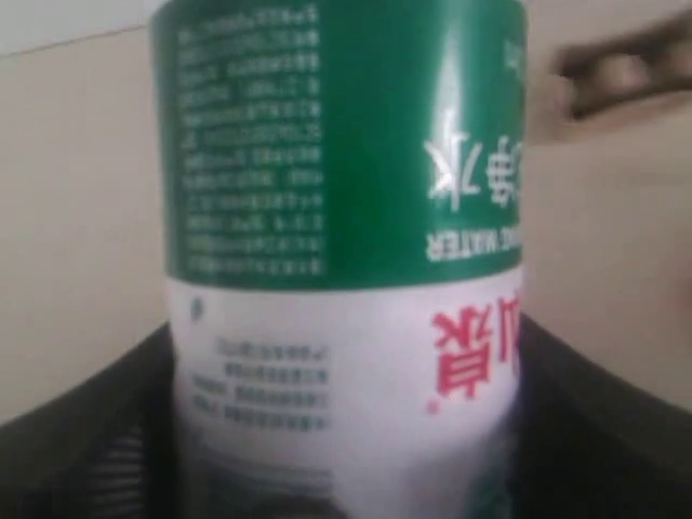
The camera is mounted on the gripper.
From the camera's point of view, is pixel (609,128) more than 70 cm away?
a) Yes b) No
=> b
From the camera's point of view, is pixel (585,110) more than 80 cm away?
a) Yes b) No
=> b
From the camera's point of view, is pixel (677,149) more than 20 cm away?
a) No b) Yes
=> b
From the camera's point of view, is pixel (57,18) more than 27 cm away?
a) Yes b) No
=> a
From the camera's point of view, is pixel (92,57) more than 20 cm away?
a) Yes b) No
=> a
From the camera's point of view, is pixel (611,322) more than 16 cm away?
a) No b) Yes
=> b
